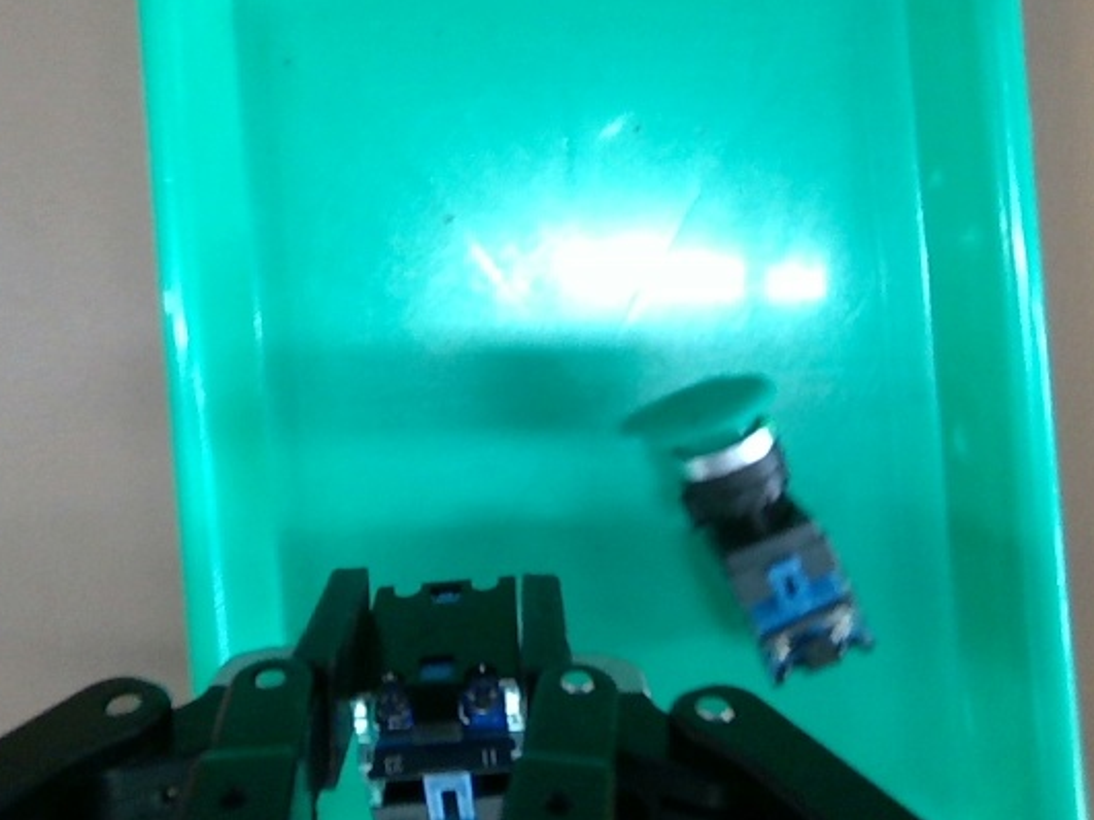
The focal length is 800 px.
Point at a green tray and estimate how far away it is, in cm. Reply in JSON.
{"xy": [544, 132], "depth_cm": 25.2}
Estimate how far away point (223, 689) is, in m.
0.122
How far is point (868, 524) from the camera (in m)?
0.242
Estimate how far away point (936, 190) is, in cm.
23.7
